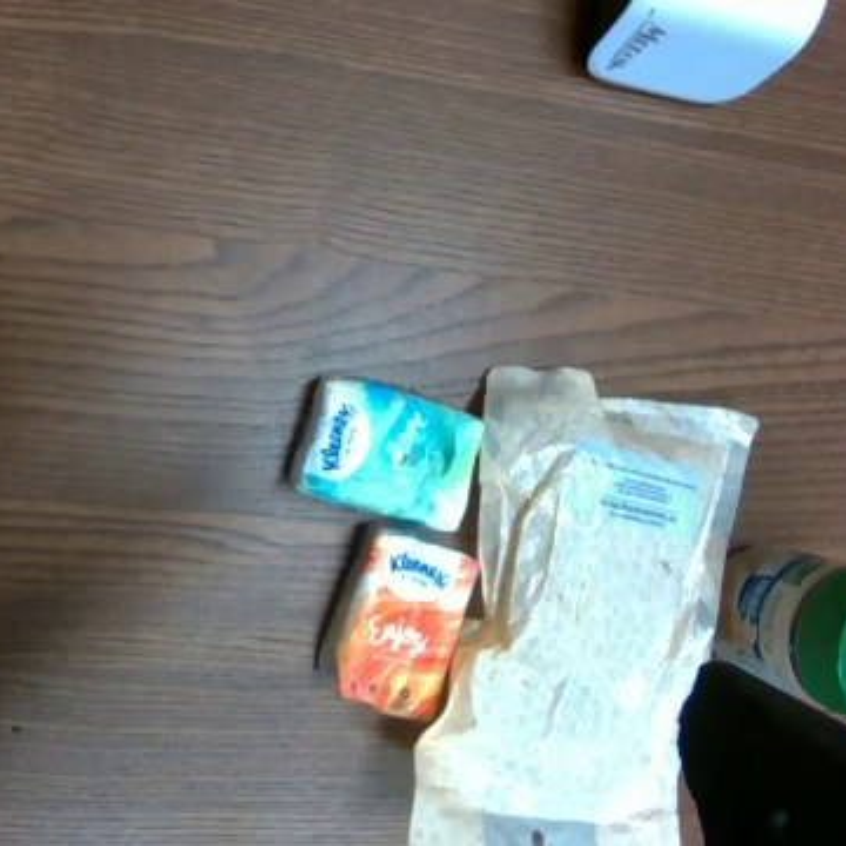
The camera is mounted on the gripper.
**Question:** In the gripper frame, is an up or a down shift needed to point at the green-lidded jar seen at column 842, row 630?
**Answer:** The gripper should go down.

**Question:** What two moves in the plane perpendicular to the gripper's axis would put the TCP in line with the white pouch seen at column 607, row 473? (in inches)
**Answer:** You'd move 5 in to the right and 4 in down.

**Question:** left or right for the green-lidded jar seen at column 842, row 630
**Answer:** From what I can see, right.

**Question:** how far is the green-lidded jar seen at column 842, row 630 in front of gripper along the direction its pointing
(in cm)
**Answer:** 17 cm ahead.

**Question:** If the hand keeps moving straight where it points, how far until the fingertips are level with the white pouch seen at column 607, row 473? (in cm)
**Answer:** 22 cm along the approach axis.

